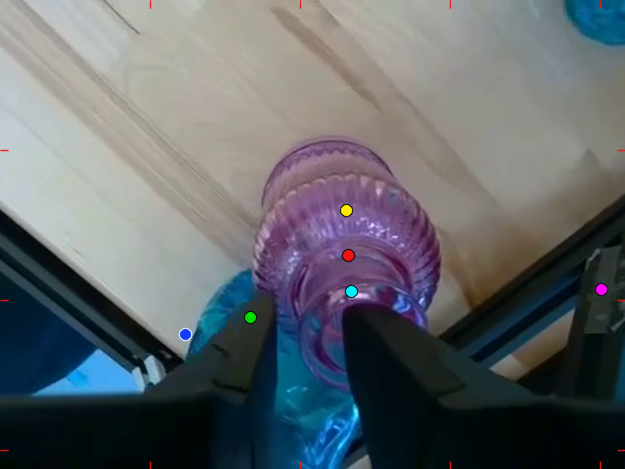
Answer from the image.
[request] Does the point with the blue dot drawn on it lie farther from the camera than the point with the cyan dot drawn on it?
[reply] yep
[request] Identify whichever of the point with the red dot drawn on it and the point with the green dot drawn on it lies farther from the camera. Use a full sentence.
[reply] Between the point with the red dot drawn on it and the point with the green dot drawn on it, the one lying at greater depth is the point with the red dot drawn on it.
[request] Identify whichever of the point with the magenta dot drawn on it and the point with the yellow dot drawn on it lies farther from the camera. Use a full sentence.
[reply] Comparing the point with the magenta dot drawn on it with the point with the yellow dot drawn on it, the object at greater depth is the point with the magenta dot drawn on it.
